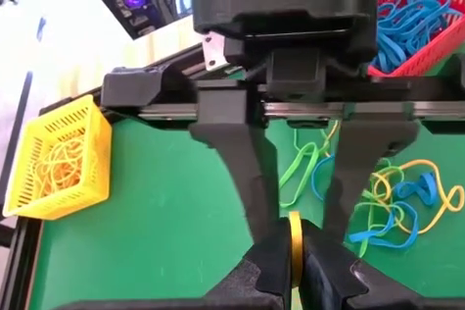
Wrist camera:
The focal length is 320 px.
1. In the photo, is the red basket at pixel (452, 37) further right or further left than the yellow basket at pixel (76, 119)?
right
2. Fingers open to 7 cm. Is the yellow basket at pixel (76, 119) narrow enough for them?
no
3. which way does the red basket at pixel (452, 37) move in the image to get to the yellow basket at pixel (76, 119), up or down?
down
